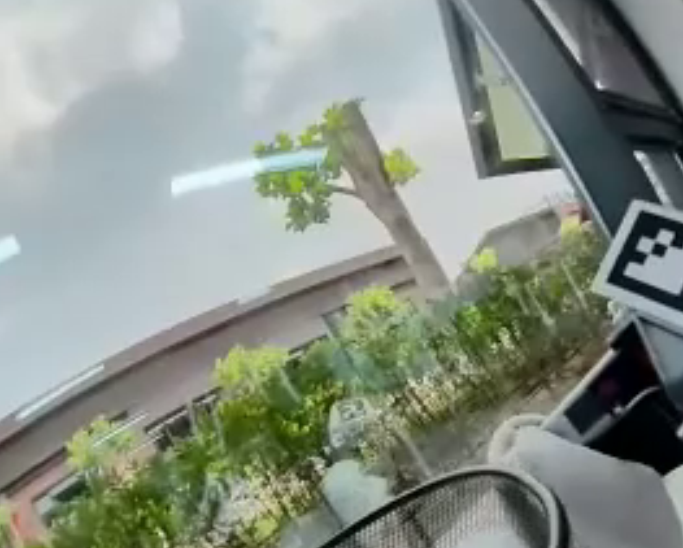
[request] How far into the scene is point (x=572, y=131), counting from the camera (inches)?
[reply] About 28.9 in.
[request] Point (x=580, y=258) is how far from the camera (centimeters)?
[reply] About 76.3 cm.
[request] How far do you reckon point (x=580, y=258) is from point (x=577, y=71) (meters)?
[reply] About 0.409 m.
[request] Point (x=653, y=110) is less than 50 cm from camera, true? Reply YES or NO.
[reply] NO.
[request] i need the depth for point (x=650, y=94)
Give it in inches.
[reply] About 44.6 in.
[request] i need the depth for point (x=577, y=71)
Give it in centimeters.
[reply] About 71.2 cm.
